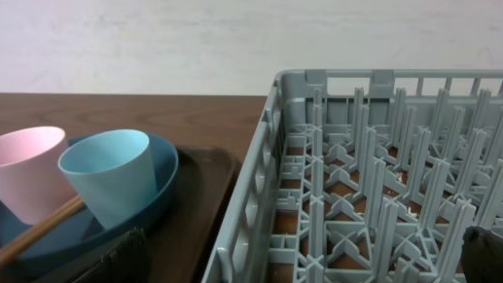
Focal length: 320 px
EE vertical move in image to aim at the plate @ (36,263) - down
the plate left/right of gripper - left
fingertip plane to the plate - 10.9 cm
